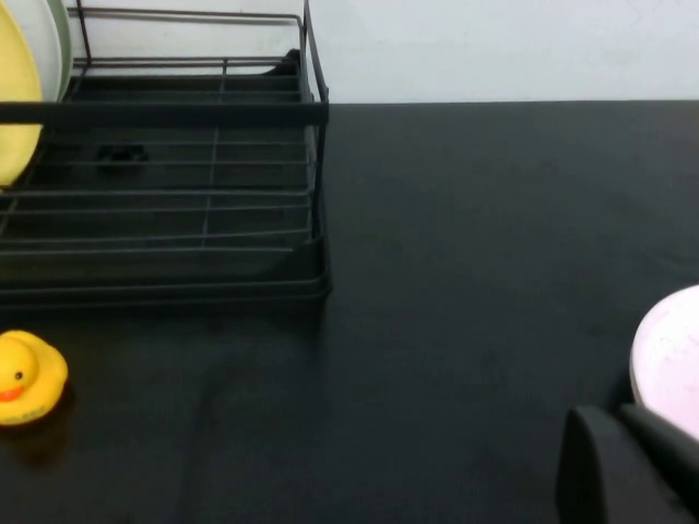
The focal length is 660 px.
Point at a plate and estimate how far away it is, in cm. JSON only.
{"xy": [20, 86], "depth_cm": 43.9}
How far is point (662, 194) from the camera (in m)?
0.543
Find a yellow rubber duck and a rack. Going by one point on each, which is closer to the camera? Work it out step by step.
Yellow rubber duck: pixel (33, 366), depth ≈ 34.0 cm
Rack: pixel (170, 186), depth ≈ 49.5 cm
Compare the depths: 34.0 < 49.5
Answer: yellow rubber duck
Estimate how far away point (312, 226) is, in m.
0.447
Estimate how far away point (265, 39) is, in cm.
61.7
